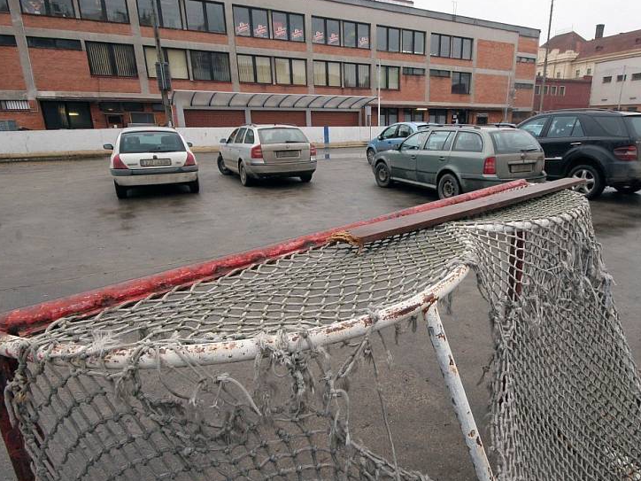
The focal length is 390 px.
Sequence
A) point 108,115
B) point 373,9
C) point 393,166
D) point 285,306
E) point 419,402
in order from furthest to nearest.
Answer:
point 373,9 → point 108,115 → point 393,166 → point 419,402 → point 285,306

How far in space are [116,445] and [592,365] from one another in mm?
2334

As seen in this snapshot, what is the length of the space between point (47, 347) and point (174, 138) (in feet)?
30.3

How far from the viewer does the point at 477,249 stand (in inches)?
59.7

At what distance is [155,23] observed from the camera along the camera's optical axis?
20197 mm

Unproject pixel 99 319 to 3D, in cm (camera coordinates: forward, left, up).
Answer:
(119, 68, -24)

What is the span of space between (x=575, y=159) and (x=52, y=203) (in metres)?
11.6

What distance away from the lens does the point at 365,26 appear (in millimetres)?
33039

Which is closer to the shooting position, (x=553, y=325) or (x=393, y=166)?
(x=553, y=325)

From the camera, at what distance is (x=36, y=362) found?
3.22ft

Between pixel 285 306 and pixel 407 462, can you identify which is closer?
pixel 285 306

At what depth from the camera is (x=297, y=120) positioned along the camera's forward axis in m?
32.6

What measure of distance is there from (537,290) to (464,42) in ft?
140

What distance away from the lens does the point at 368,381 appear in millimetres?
2770

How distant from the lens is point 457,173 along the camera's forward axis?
7.71 meters

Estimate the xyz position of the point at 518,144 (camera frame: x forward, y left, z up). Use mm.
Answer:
(7454, -3805, 1845)

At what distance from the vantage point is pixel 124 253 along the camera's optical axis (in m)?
5.40

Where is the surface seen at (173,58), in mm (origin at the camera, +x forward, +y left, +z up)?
(27104, 10462, 12949)

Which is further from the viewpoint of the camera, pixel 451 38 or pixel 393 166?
pixel 451 38

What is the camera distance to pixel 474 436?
1182mm

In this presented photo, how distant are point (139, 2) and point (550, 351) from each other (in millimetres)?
31780

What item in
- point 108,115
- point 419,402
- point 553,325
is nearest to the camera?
point 553,325

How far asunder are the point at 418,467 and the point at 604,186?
856cm
